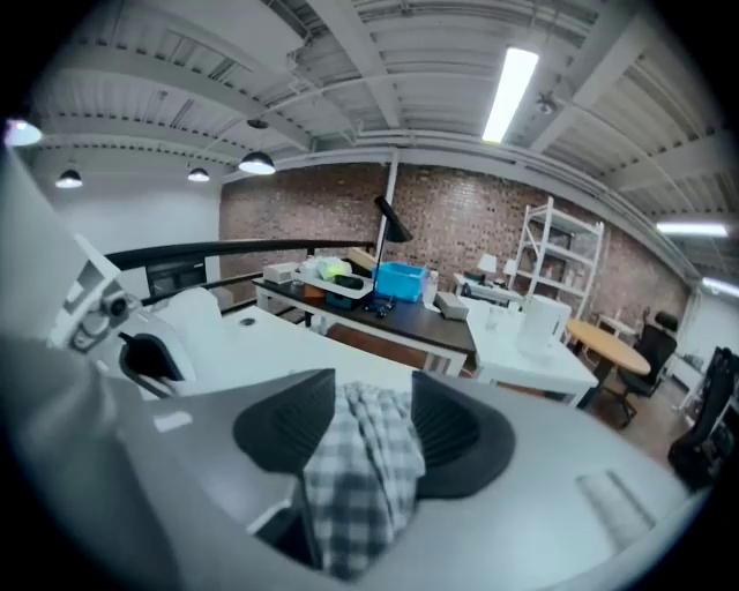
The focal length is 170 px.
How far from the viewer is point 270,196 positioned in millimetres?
3622

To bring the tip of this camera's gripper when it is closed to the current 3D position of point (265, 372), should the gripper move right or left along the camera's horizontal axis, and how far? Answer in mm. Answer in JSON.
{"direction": "left", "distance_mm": 242}

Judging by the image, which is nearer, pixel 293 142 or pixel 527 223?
pixel 527 223

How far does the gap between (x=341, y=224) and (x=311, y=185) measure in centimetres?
115.0

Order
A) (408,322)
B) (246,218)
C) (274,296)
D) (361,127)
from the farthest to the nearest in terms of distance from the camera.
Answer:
(246,218) → (361,127) → (274,296) → (408,322)

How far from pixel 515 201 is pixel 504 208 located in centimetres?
22.8

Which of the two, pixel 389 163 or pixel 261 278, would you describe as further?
pixel 389 163

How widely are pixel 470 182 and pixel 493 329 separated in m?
2.50

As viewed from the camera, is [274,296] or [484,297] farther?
[484,297]

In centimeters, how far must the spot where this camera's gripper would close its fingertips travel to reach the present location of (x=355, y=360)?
37.3

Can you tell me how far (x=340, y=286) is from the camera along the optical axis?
73.2 centimetres

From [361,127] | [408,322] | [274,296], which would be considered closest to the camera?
[408,322]

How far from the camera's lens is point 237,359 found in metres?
0.35

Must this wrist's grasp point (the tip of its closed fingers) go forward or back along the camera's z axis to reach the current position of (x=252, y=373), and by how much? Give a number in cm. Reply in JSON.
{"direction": "forward", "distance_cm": 22.5}

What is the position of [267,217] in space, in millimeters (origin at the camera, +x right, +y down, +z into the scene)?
(-2592, -1737, 3773)

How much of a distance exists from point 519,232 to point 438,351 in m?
2.66

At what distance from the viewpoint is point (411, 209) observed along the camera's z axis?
2.62 meters

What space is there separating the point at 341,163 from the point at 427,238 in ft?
7.09

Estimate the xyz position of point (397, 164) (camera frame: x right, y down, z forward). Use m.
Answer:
(0.430, -2.045, 2.524)

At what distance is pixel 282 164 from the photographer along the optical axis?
323.9 cm

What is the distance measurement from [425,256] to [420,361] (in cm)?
168.6

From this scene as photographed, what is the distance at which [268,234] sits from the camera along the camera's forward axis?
3.87 metres

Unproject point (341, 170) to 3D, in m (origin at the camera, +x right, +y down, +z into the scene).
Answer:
(-0.576, -2.209, 2.891)

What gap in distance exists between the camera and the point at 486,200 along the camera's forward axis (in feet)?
7.15

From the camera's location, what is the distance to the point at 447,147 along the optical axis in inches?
84.99

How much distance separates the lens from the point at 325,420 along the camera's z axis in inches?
3.30

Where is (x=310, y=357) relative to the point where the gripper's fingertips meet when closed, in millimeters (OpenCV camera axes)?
(-157, 132, 322)
